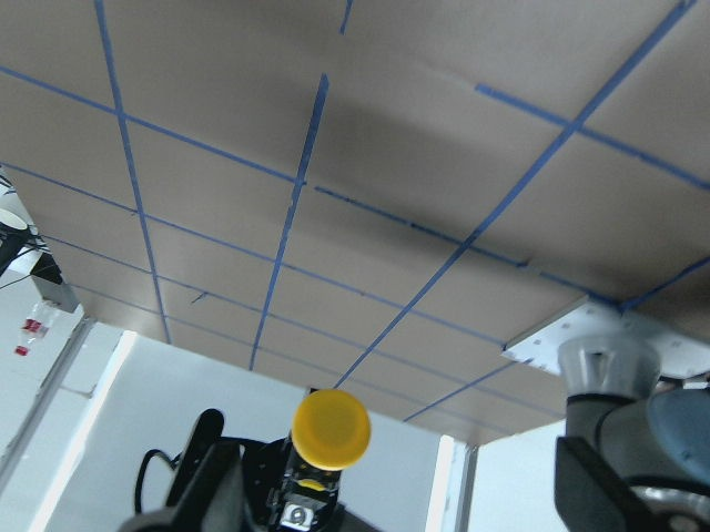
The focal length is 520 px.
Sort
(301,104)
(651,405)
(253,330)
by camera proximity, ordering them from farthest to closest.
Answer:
(253,330) > (651,405) > (301,104)

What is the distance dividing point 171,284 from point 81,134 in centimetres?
42.0

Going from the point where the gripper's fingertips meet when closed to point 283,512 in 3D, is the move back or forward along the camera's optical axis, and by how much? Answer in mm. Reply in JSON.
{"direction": "forward", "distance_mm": 224}

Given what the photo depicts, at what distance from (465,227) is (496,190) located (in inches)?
3.40

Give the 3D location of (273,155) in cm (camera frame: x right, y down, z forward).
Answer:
(-10.4, -14.0, 64.4)

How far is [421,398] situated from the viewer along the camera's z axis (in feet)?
4.366

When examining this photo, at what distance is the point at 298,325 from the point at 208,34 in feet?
2.246

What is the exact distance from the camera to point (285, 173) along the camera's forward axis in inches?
26.26

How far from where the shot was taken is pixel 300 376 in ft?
4.580

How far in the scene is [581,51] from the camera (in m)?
0.435

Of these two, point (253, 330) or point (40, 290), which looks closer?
point (253, 330)

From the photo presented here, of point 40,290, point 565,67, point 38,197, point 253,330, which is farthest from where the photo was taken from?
point 40,290

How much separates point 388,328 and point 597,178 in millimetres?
539

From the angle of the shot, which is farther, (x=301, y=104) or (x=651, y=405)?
(x=651, y=405)

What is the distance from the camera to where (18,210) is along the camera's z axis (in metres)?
0.976

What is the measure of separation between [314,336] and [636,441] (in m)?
0.663

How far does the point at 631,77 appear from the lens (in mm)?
444

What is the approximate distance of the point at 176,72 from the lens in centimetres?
55.9

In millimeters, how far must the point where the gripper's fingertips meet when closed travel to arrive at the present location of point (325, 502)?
271

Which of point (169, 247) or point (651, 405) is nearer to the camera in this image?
point (651, 405)

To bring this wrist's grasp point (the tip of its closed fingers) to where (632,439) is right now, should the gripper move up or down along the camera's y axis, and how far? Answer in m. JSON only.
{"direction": "down", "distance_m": 0.158}

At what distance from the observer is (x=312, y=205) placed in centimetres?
71.5

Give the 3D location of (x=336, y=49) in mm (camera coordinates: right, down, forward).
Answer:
(-19, -208, 490)

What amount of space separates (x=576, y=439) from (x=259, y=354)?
122.5 centimetres

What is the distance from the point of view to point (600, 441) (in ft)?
2.310

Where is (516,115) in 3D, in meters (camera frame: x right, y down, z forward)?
(0.157, -0.150, 0.507)

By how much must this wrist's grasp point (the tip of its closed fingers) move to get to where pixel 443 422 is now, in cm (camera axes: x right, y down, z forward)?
(23.4, 38.1, 129.9)
